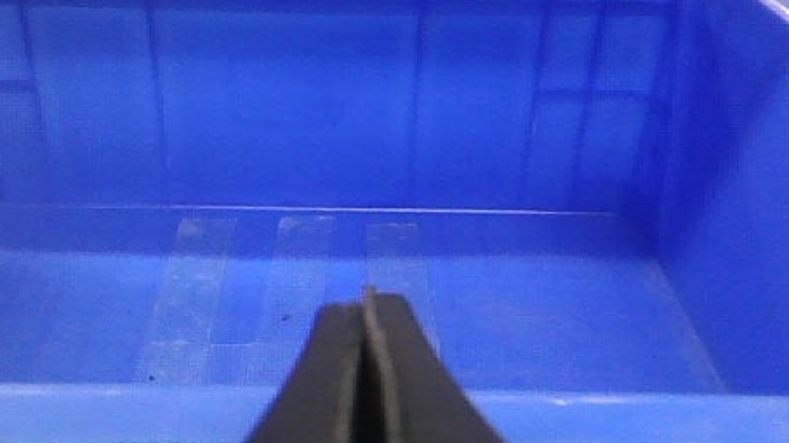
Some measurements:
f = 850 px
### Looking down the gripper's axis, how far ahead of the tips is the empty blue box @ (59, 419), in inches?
0.9 inches.

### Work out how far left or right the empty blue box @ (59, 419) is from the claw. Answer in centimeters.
5.2 centimeters left.

